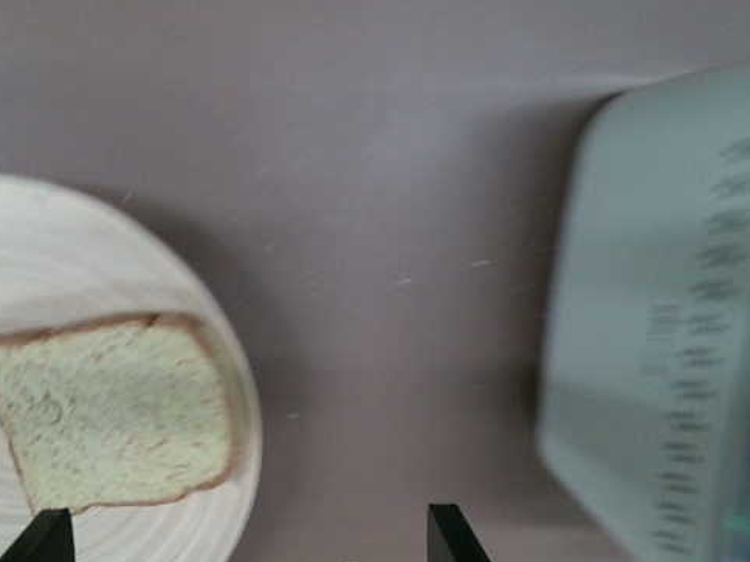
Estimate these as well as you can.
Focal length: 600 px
For the toast, the width is 5.5 inches.
